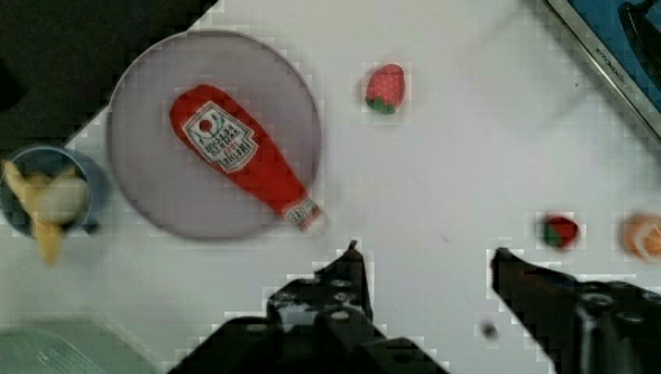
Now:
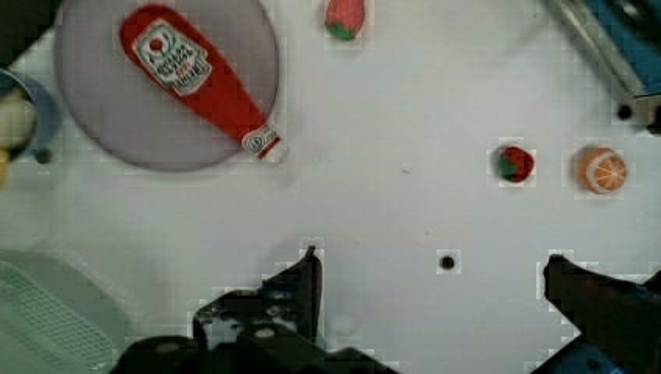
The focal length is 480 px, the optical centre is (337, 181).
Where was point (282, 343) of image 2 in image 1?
on the gripper
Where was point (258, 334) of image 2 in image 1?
on the gripper
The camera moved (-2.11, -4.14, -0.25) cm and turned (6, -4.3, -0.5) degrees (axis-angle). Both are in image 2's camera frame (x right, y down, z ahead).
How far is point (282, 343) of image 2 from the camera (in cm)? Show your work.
Same point in image 1: it moves with the camera, so can't triangulate
Depth ≈ 9.7 cm
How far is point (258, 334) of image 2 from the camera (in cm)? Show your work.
Same point in image 1: it moves with the camera, so can't triangulate
Depth ≈ 10.0 cm
